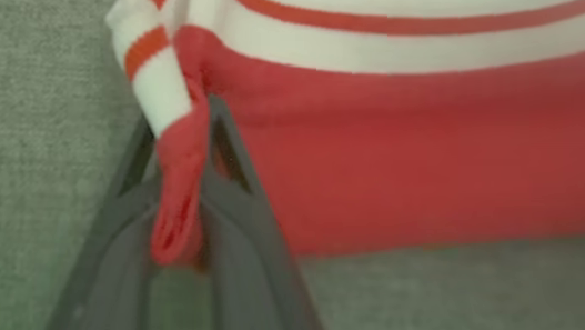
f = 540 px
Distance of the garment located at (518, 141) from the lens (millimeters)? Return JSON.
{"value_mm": 138}
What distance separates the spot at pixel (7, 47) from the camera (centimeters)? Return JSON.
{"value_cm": 10.5}
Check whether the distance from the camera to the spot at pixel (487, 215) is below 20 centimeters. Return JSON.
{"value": true}
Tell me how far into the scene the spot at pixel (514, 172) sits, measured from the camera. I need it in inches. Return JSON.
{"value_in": 5.3}
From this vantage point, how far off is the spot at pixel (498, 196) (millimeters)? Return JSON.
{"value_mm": 133}
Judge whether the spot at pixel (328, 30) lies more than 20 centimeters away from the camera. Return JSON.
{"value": false}
